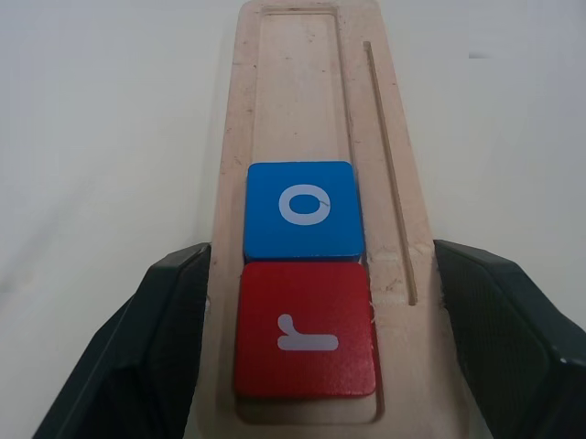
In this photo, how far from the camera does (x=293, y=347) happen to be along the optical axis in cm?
8.4

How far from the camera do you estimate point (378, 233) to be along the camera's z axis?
102 millimetres

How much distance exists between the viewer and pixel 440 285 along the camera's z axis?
9.4 cm

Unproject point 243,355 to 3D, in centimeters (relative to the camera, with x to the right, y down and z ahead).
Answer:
(-1.2, 3.1, 8.3)

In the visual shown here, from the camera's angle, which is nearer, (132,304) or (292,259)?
(132,304)

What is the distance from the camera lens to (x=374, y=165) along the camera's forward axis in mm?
115

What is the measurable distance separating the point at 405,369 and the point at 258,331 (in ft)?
0.115

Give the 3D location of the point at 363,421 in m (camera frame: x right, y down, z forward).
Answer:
(0.015, 0.044, 0.078)

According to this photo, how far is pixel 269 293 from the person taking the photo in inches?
3.57

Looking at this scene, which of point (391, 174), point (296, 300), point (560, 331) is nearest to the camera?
point (560, 331)

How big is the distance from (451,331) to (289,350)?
4.0cm

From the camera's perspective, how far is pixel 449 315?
0.091 meters

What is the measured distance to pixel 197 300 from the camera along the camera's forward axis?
0.281 ft

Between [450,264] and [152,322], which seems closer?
[152,322]

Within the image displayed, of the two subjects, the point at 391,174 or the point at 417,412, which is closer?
the point at 417,412

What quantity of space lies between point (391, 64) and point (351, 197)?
0.070 metres

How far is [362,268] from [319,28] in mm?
114

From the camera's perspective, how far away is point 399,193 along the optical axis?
0.108 m

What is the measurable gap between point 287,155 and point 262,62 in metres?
0.050

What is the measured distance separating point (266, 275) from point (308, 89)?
7.9cm

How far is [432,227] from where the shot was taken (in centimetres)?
12.1

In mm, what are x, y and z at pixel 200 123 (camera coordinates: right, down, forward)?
(-37, -40, 145)

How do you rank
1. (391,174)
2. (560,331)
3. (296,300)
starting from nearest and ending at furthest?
(560,331), (296,300), (391,174)
